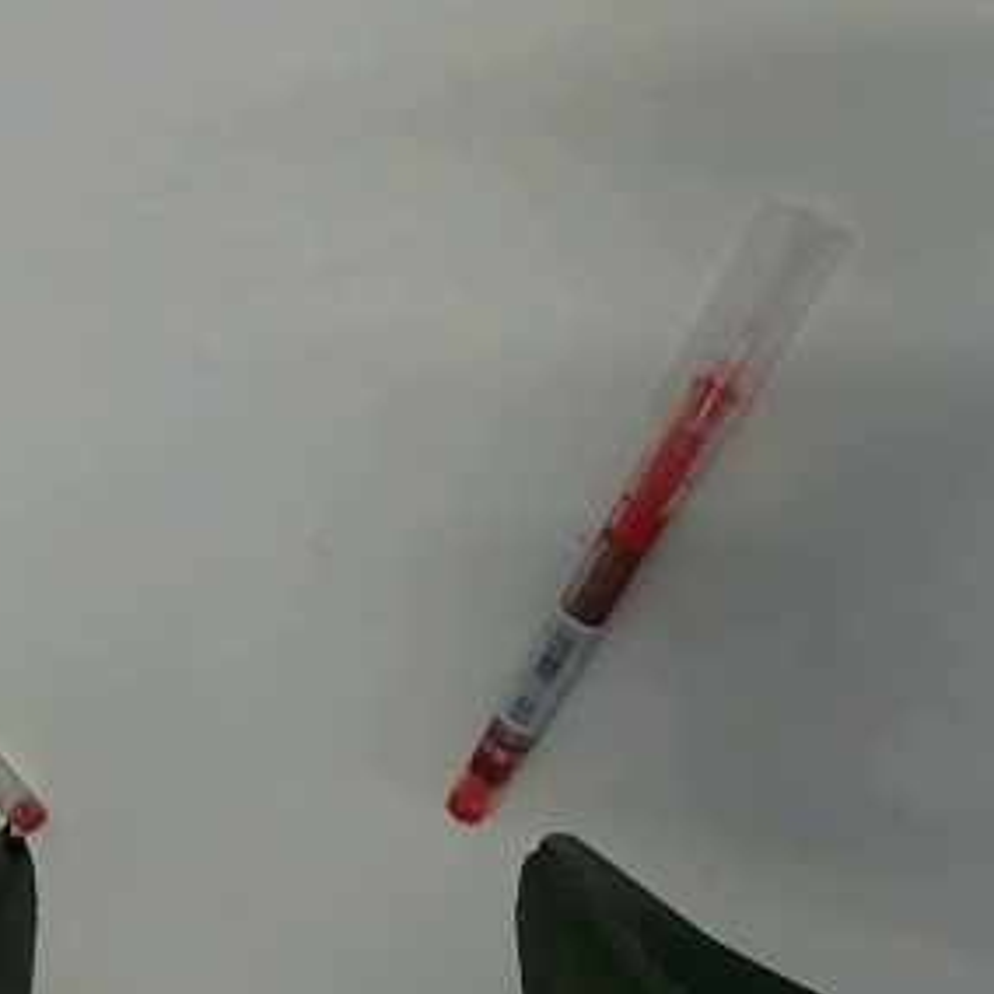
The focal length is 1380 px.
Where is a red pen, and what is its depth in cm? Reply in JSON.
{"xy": [785, 257], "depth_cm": 22.9}
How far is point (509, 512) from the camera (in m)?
0.276
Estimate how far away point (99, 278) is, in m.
0.323
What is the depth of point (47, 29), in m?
0.309
